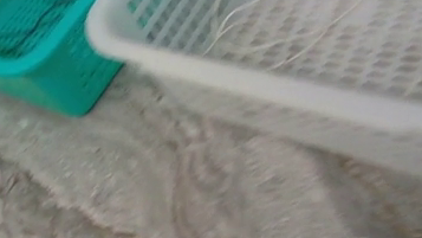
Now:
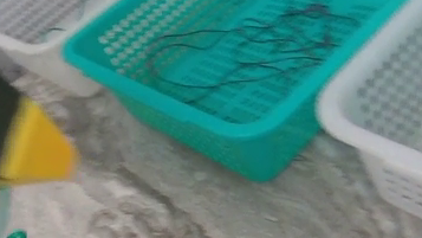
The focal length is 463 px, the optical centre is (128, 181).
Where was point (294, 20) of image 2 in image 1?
out of view
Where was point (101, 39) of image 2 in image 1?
out of view
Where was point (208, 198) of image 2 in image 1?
[33, 143]
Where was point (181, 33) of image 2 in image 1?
out of view
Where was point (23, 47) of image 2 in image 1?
out of view
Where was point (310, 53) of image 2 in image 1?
out of view
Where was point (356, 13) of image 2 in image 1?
out of view
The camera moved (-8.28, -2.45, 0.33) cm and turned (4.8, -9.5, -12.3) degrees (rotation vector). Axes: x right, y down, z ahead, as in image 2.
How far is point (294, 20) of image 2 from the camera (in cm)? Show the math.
In image 1: out of view, so can't triangulate
Estimated depth ≈ 53.4 cm
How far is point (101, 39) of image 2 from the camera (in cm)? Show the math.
In image 1: out of view, so can't triangulate
Estimated depth ≈ 48.5 cm
